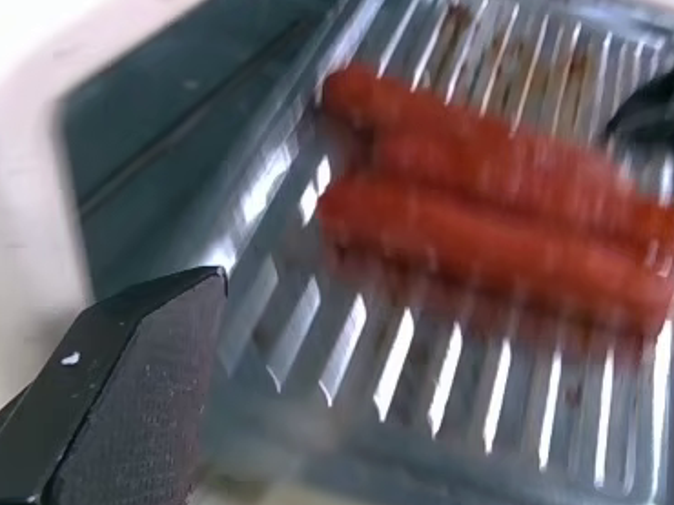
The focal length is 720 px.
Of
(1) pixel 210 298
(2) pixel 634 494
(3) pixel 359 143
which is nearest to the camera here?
(1) pixel 210 298

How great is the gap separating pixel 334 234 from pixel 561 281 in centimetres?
6.0

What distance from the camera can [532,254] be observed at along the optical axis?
180 millimetres

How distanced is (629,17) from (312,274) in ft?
0.58

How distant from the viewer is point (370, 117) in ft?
0.70

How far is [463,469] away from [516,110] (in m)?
0.13

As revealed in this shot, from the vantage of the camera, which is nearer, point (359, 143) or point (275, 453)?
point (275, 453)

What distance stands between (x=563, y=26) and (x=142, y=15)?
0.731 feet

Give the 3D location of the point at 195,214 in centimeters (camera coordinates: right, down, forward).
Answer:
(-3.7, -1.0, 19.5)

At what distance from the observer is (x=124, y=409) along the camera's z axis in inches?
2.86

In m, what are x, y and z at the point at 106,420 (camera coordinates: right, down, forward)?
(-0.021, 0.015, 0.069)

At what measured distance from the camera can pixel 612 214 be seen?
0.604ft

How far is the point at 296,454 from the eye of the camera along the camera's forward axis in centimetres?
15.8

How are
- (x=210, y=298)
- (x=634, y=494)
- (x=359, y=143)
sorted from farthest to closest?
(x=359, y=143), (x=634, y=494), (x=210, y=298)

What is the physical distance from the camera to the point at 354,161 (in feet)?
0.70

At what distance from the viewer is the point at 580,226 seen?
0.18m

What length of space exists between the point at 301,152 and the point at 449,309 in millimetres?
65

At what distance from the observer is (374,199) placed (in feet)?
0.62

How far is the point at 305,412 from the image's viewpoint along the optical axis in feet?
0.55

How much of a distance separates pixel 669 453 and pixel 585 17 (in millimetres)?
182

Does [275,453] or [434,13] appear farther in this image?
[434,13]

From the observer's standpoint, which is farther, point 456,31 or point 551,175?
point 456,31

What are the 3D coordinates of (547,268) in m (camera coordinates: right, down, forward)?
(0.053, 0.004, 0.179)
